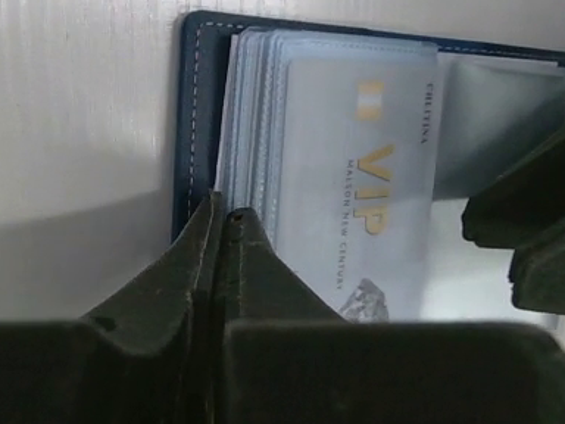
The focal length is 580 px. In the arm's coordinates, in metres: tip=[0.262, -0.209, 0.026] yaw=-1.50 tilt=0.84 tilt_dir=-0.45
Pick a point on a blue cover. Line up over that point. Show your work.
Blue cover: at (206, 34)
Going straight down, the gripper lands at: (212, 208)
Gap right in the picture ≈ -0.003 m
Gap up in the picture ≈ 0.047 m
Picture right, in the arm's axes = (cos(yaw), sin(yaw)) = (cos(-1.50), sin(-1.50)) = (0.071, -0.997)
Picture up, in the arm's axes = (-sin(yaw), cos(yaw)) = (0.997, 0.071)
Move = gap right × picture right + gap up × picture up = -0.003 × (0.071, -0.997) + 0.047 × (0.997, 0.071) = (0.047, 0.006) m
Target = tip + move = (0.262, -0.209) + (0.047, 0.006) = (0.309, -0.203) m
Length of the move = √(0.047² + 0.006²) = 0.047 m
Already lined up (within 0.02 m)? 0.047 ≥ 0.02, so no
